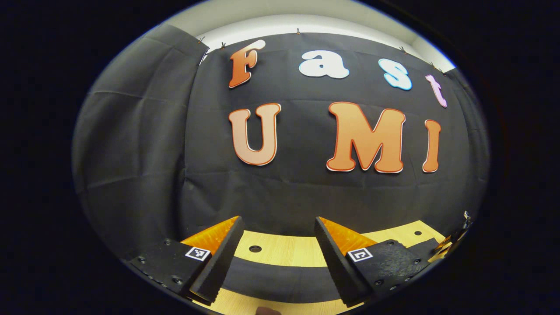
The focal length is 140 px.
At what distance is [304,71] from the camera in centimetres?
52.6

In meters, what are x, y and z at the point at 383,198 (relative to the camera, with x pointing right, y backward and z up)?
(0.453, -0.468, -0.185)

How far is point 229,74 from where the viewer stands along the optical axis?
65.4 centimetres

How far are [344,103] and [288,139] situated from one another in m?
0.295

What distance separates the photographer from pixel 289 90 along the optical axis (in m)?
0.559

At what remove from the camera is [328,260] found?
80mm

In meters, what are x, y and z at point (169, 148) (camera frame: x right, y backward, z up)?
(-0.567, -0.556, 0.076)

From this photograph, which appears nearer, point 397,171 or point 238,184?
point 397,171

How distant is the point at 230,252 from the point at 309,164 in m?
0.512

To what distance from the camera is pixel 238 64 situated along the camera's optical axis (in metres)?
0.626

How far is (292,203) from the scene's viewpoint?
2.002ft

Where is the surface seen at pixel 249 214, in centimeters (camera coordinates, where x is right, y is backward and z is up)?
(-16.1, -67.9, -32.1)

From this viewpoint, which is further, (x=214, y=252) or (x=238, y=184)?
(x=238, y=184)

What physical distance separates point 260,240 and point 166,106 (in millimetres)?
924

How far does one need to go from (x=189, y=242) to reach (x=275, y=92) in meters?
0.672

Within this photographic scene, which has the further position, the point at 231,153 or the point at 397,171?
the point at 231,153

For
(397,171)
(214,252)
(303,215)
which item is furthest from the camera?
(303,215)

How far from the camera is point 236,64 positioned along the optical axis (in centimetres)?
63.1

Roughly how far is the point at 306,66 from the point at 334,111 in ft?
0.999

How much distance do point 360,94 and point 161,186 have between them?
103.8cm

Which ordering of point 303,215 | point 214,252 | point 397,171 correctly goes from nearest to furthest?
point 214,252, point 397,171, point 303,215

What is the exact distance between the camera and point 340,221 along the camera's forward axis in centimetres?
55.2

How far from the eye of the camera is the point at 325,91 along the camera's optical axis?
0.510 metres
